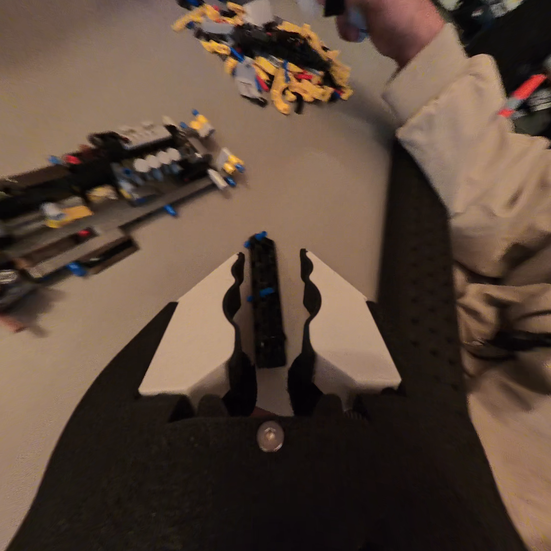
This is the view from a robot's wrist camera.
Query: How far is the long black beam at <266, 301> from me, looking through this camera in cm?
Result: 17.4 cm.
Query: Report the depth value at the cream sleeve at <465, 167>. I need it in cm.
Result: 28.9 cm.
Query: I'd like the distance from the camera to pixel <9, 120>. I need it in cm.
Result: 16.5 cm.
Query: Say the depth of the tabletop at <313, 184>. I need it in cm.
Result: 26.4 cm.
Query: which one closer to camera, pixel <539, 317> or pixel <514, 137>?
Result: Pixel <539, 317>.
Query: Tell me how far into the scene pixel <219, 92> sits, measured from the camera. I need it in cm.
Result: 26.2 cm.
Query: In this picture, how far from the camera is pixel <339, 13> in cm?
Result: 26.2 cm.
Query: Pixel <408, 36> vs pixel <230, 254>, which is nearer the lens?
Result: Pixel <230, 254>.
